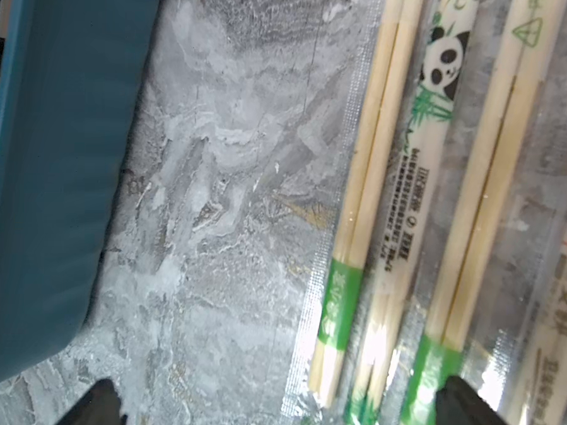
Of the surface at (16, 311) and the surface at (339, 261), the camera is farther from the surface at (16, 311).
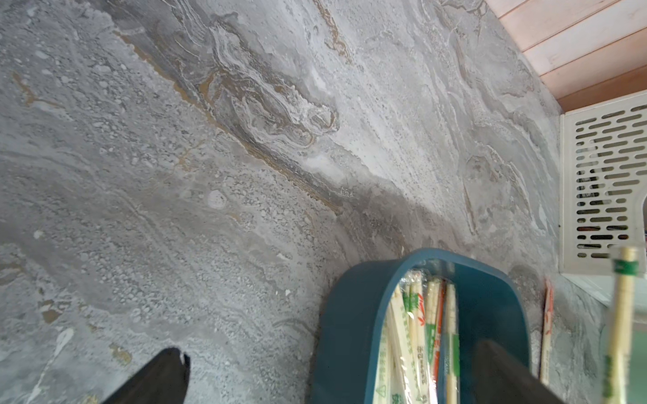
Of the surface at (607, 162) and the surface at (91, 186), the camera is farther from the surface at (607, 162).
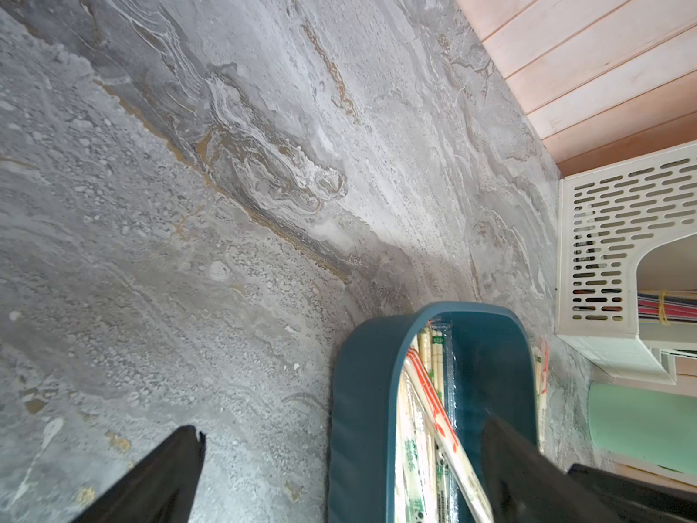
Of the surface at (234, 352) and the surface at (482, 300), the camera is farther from the surface at (482, 300).
